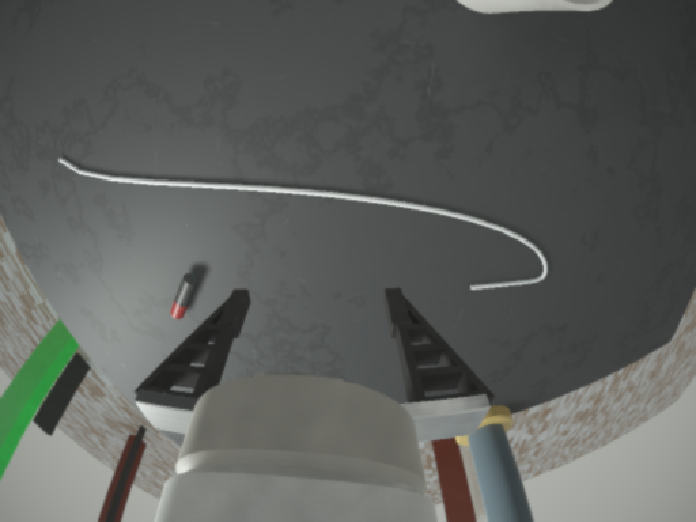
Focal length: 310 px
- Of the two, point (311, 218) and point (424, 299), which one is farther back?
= point (424, 299)
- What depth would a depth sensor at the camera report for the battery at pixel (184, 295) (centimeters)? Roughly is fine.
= 25
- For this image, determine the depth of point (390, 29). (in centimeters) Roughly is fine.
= 16
